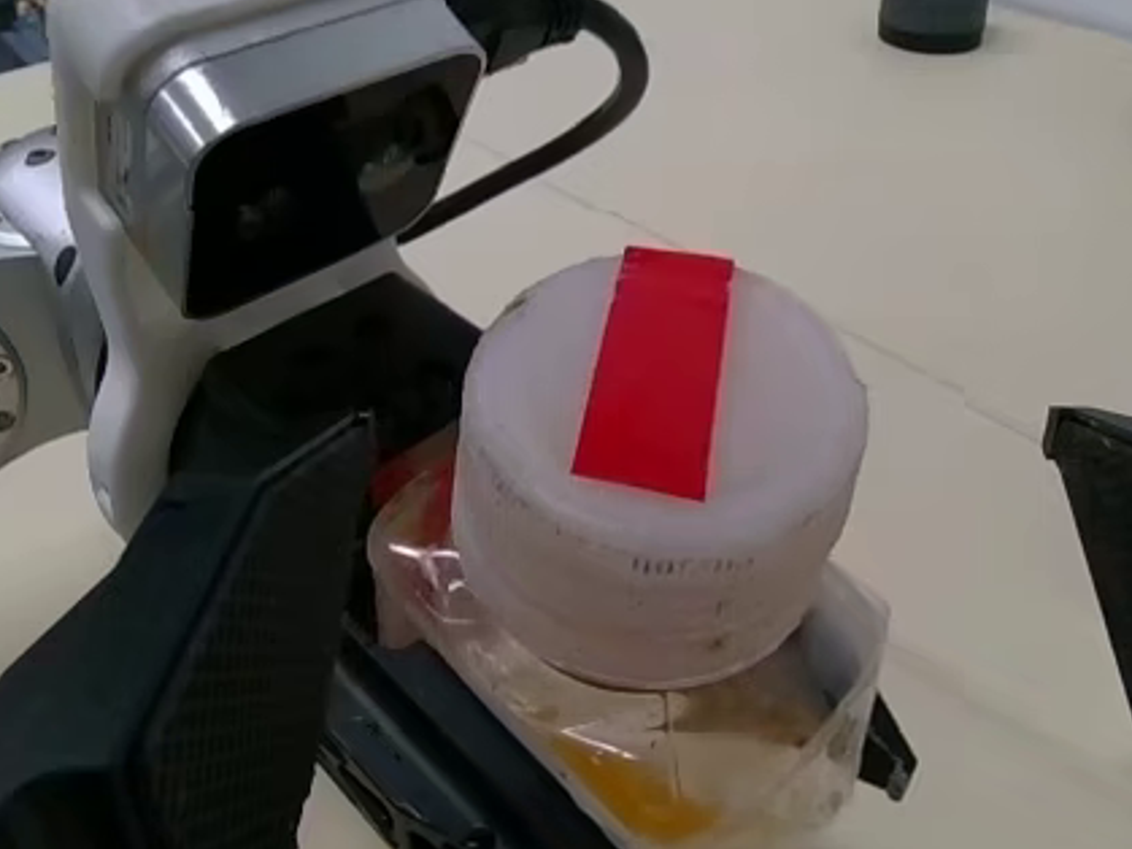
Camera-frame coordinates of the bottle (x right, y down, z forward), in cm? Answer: (0.7, 3.0, 10.1)
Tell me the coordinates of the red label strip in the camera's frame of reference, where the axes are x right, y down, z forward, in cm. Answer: (0.4, 0.9, 9.7)
